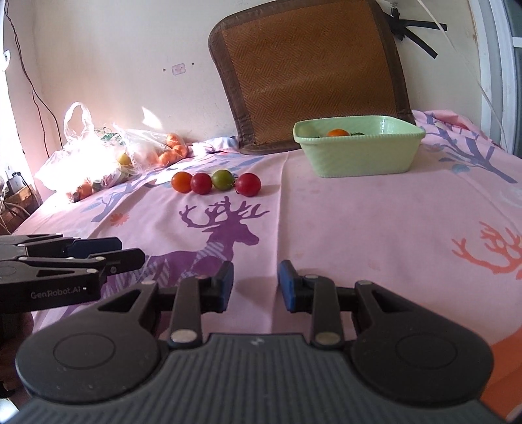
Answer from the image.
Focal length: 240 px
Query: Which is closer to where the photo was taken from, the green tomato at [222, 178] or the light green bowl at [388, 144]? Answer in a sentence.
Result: The nearer to the camera, of the green tomato at [222, 178] and the light green bowl at [388, 144], is the light green bowl.
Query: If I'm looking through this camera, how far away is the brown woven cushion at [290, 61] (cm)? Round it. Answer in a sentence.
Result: The camera sees the brown woven cushion at [290, 61] at a depth of 42 centimetres.
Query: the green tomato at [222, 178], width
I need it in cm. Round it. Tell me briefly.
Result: The green tomato at [222, 178] is approximately 3 centimetres in width.
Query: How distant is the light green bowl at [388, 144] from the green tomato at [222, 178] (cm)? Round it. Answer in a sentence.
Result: The real-world distance between the green tomato at [222, 178] and the light green bowl at [388, 144] is approximately 20 centimetres.
